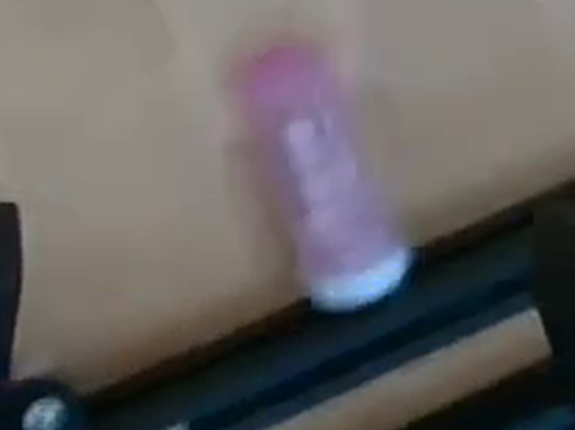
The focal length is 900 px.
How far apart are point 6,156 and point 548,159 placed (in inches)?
5.97

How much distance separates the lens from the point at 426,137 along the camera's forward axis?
0.828ft

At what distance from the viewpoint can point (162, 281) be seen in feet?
0.803

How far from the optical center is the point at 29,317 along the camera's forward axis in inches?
9.31

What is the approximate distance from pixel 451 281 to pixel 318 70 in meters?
0.067

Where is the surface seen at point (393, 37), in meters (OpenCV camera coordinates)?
(0.027, -0.047, 0.237)

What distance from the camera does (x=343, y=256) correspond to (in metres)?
0.236

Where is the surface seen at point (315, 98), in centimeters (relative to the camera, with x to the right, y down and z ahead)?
(0.7, -3.1, 23.6)

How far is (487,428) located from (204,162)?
0.387 feet

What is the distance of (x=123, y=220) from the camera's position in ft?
0.767

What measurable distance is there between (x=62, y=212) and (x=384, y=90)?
90 millimetres

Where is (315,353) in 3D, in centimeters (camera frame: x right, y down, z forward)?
(0.6, 3.5, 24.5)

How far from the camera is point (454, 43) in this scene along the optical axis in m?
0.243

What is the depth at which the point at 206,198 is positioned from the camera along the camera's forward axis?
23.9cm

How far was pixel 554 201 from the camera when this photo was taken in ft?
0.880

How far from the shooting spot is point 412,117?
248mm
